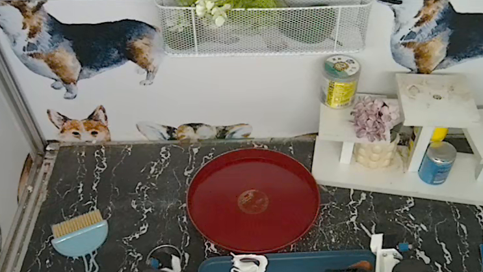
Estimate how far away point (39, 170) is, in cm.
123.4
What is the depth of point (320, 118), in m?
1.07
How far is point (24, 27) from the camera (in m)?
1.02
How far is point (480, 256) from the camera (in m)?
1.02
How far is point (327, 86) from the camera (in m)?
1.06
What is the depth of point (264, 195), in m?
1.12
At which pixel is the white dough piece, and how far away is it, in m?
(247, 269), 0.986 m
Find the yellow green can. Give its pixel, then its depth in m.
(340, 74), 1.031 m
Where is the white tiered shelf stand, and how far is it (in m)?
(433, 140), 1.087 m
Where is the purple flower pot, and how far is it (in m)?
(377, 122), 0.967 m
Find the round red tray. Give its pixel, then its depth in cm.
(253, 200), 111.9 cm
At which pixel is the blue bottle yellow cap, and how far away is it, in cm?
(437, 163), 107.8 cm
